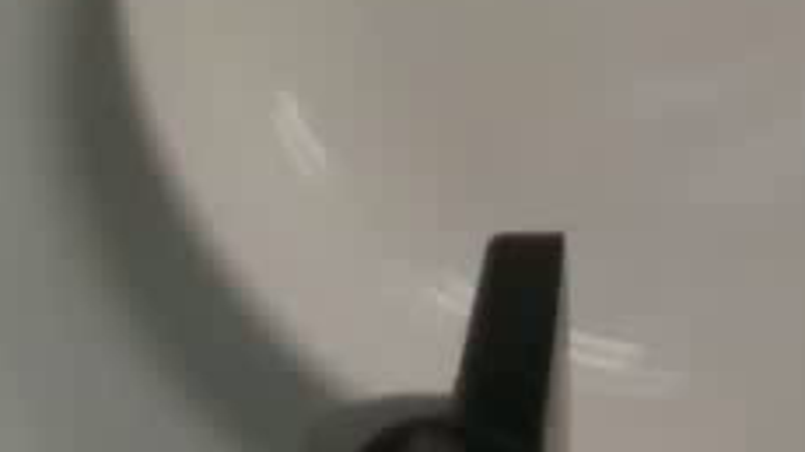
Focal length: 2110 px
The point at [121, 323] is 0.0 centimetres above the table.
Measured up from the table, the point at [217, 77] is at 1.7 centimetres.
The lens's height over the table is 33.2 centimetres.
